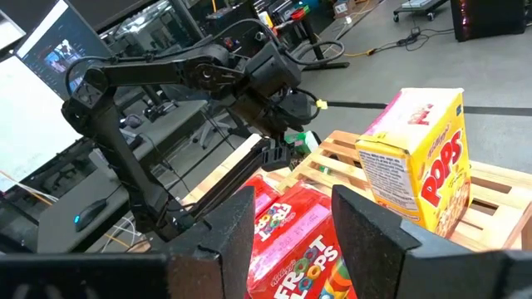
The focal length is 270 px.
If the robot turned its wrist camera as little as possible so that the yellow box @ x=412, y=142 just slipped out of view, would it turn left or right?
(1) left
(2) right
1
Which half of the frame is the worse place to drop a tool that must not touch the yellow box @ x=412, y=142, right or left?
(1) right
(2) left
1
